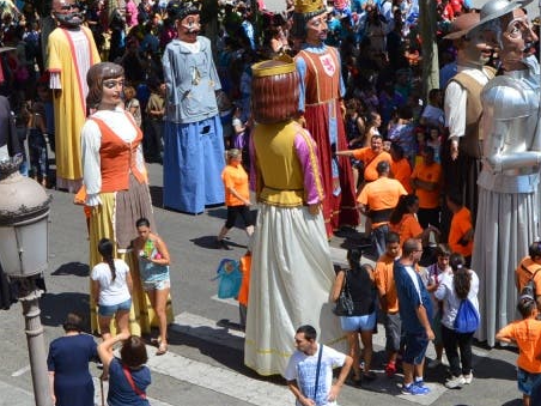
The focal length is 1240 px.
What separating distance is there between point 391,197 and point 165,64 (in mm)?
4276

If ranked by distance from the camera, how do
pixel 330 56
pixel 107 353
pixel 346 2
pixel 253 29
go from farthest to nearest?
1. pixel 346 2
2. pixel 253 29
3. pixel 330 56
4. pixel 107 353

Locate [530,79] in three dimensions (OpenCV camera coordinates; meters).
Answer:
(2.48, -1.18, 11.78)

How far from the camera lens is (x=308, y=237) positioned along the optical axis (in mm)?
11103

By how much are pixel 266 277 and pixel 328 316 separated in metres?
0.68

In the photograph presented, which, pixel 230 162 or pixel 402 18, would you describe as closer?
pixel 230 162

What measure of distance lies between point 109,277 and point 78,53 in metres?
4.19

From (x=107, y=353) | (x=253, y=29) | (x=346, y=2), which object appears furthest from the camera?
(x=346, y=2)

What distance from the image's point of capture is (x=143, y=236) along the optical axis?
1197cm

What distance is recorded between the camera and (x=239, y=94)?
20.0 metres

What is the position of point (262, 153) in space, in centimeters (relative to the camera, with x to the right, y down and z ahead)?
(-7, -44, 1095)

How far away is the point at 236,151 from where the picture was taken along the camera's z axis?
15.5 metres

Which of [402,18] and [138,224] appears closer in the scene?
[138,224]

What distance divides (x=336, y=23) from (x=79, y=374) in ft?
54.4

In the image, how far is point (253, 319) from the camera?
1148 cm

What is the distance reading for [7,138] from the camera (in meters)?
13.6

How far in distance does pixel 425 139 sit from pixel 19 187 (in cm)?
824

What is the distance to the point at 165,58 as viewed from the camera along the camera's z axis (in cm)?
1636

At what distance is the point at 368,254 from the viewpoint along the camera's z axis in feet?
47.9

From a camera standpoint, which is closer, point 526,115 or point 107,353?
point 107,353

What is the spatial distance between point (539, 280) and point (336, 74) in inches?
186

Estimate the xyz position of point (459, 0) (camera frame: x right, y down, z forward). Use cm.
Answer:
(377, -404, 2461)

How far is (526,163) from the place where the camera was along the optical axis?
1167cm
